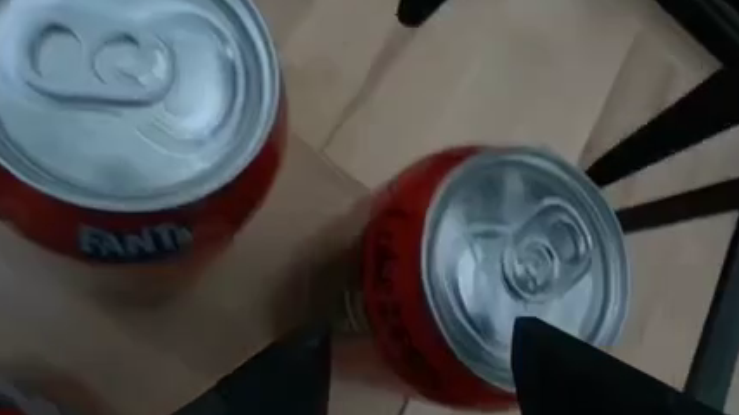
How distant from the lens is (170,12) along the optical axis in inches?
4.41

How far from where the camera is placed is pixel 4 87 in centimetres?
9.8

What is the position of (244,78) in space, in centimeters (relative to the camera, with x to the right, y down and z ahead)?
(-2.5, -2.6, 11.6)

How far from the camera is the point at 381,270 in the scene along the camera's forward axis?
0.128 metres

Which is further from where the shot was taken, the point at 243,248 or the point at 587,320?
the point at 243,248

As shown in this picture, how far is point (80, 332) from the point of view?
0.666ft

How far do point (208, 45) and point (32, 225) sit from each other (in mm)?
48

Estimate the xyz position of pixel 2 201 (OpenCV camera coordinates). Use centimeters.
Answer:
(-6.6, -0.1, 10.2)

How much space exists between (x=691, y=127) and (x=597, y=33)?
0.931ft

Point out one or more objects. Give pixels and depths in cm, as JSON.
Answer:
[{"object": "orange Fanta can", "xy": [113, 87], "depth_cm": 10.4}, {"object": "red canned beverage", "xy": [511, 277], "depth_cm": 12.5}]

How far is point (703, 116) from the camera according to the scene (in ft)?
0.450

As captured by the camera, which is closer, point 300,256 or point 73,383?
point 73,383

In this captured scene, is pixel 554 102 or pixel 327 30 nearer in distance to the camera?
pixel 327 30

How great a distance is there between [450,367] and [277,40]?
0.231 m

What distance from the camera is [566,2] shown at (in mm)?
389

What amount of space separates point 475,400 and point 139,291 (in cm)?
14.5

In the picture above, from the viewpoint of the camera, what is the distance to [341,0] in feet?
1.059

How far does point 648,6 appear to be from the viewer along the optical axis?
1.383ft
